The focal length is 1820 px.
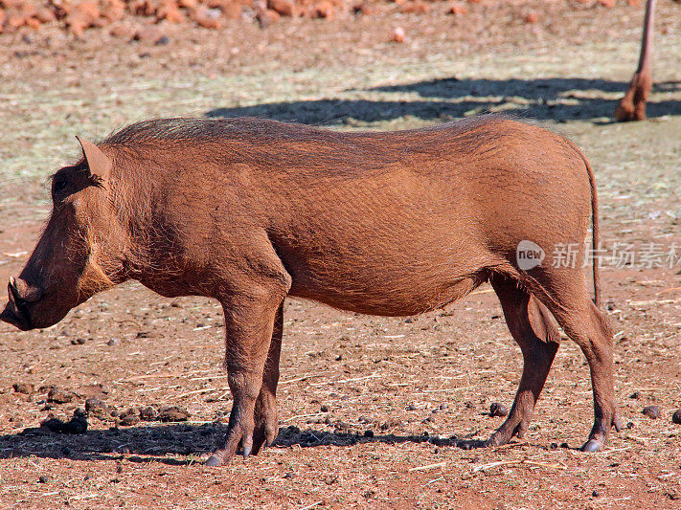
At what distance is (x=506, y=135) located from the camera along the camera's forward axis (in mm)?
8193

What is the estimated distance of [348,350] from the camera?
11039 millimetres

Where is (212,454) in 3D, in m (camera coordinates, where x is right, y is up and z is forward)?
(-0.57, -0.89, 8.07)

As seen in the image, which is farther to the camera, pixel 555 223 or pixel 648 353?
pixel 648 353

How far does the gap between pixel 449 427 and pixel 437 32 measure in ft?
72.6

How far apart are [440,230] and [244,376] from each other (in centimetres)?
106

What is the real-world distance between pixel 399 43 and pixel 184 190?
22.3 m

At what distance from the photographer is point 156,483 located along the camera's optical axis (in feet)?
24.9

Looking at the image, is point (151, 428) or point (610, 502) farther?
point (151, 428)

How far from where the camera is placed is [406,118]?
2179 cm

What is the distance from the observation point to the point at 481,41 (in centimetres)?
2981

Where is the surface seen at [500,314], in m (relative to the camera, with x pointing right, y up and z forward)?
(1.06, -0.39, 12.05)

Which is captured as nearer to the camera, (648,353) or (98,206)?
(98,206)

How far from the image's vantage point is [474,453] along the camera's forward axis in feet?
27.3

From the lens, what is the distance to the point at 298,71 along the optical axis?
26689 mm

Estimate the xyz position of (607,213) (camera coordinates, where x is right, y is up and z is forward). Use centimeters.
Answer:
(228, 35, 1554)

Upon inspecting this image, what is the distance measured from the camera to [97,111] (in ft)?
73.5

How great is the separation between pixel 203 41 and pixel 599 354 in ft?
69.6

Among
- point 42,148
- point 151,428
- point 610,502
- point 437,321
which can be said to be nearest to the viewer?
point 610,502

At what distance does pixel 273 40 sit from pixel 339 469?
21.8 m

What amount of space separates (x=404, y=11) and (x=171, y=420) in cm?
2338

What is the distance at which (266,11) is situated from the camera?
31.1 meters

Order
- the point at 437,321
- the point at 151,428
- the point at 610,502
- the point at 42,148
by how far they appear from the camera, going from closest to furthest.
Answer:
the point at 610,502 < the point at 151,428 < the point at 437,321 < the point at 42,148
